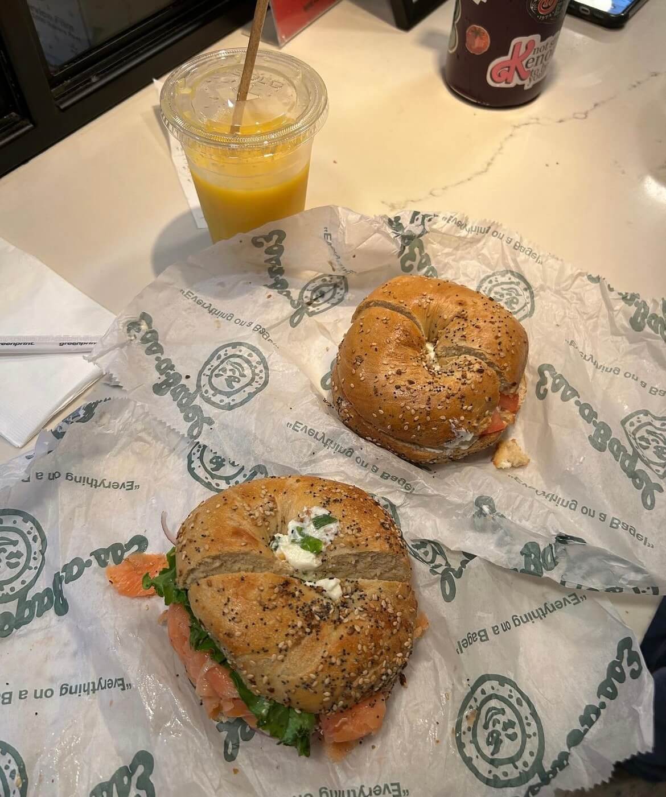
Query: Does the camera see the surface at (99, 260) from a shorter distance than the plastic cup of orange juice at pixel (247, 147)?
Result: No
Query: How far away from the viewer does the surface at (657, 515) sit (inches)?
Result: 19.1 in
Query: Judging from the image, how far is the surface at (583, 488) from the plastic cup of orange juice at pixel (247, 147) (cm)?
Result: 26.6 cm
